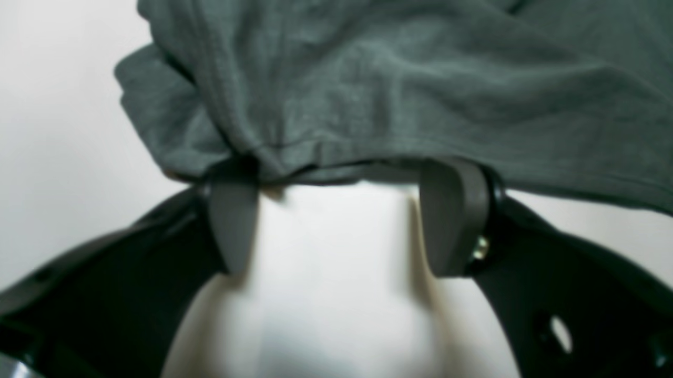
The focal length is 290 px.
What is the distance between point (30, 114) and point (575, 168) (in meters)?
0.255

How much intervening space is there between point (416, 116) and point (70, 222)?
162 millimetres

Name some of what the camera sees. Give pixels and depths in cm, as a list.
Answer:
- t-shirt (394, 78): 12.5 cm

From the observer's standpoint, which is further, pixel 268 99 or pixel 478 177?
pixel 268 99

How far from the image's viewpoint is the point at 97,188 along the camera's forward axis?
0.422 ft

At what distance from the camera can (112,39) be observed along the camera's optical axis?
132 millimetres

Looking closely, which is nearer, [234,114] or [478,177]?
[478,177]

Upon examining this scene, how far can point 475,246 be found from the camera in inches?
3.03

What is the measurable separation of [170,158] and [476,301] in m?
0.155

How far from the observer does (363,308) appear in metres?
0.138

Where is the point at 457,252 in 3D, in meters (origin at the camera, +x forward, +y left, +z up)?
(0.079, -0.032, -0.017)

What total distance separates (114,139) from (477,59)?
0.174 meters

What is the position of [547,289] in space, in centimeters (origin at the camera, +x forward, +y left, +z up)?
(6.1, -4.5, -2.1)

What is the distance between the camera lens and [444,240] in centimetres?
8.4

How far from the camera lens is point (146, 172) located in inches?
5.16

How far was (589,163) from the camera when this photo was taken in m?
0.137

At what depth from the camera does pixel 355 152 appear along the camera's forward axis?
11.9cm
